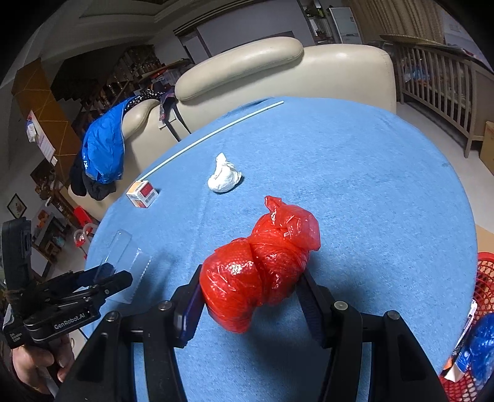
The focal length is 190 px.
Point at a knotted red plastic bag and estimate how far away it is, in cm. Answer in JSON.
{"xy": [251, 271], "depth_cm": 9.1}
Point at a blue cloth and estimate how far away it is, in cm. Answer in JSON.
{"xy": [103, 147], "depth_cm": 69.5}
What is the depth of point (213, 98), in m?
0.63
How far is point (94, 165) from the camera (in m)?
0.68
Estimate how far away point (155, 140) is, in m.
0.79
